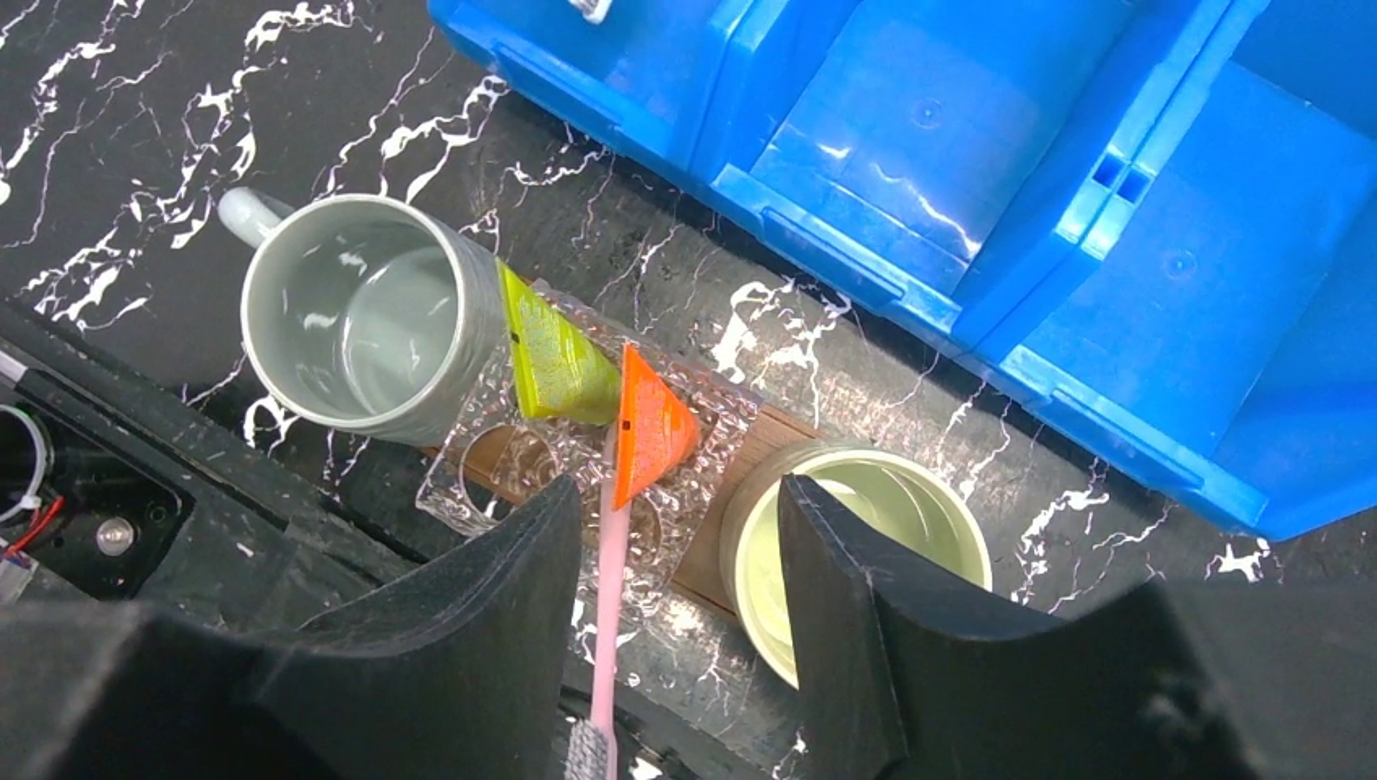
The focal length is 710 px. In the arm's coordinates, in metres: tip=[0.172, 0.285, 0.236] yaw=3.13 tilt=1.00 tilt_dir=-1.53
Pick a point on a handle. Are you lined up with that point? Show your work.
Handle: at (250, 212)
Going straight down, the gripper lands at: (689, 481)
Error right in the picture ≈ -0.174 m
Error up in the picture ≈ 0.108 m
Picture right, in the arm's axes = (cos(yaw), sin(yaw)) = (cos(3.13), sin(3.13)) = (-1.000, 0.012)
Picture up, in the arm's axes = (-sin(yaw), cos(yaw)) = (-0.012, -1.000)
Move = error right · picture right + error up · picture up = -0.174 · (-1.000, 0.012) + 0.108 · (-0.012, -1.000) = (0.173, -0.110) m
Goal = tip + move = (0.172, 0.285) + (0.173, -0.110) = (0.345, 0.175) m
Distance to move = √(0.173² + (-0.110)²) = 0.205 m
Lined up (within 0.02 m)? 0.205 ≥ 0.02, so no
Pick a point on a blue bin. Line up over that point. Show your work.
Blue bin: at (1197, 366)
Going straight down, the gripper lands at: (689, 481)
Error right in the picture ≈ 0.254 m
Error up in the picture ≈ 0.055 m
Picture right, in the arm's axes = (cos(yaw), sin(yaw)) = (cos(3.13), sin(3.13)) = (-1.000, 0.012)
Picture up, in the arm's axes = (-sin(yaw), cos(yaw)) = (-0.012, -1.000)
Move = error right · picture right + error up · picture up = 0.254 · (-1.000, 0.012) + 0.055 · (-0.012, -1.000) = (-0.255, -0.052) m
Goal = tip + move = (0.172, 0.285) + (-0.255, -0.052) = (-0.083, 0.233) m
Distance to move = √((-0.255)² + (-0.052)²) = 0.260 m
Lined up before moving (within 0.02 m)? 0.260 ≥ 0.02, so no
